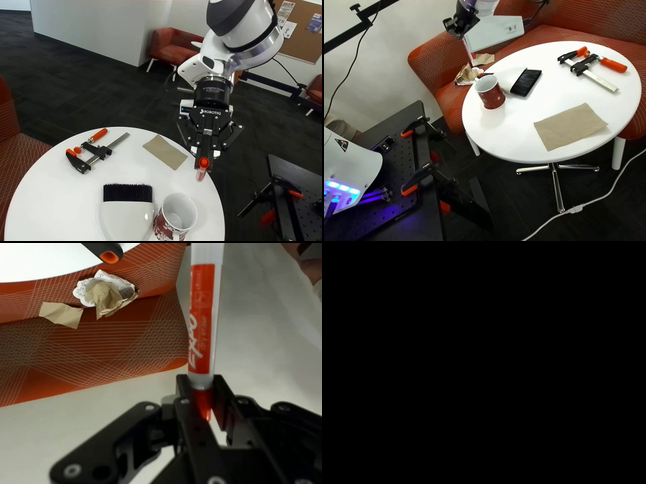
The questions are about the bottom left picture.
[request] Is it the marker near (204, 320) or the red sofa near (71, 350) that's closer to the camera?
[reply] The marker.
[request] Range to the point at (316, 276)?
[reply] About 119.4 centimeters.
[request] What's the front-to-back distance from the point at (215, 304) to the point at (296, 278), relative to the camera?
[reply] About 125.7 centimeters.
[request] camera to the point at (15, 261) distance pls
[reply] About 38.2 centimeters.
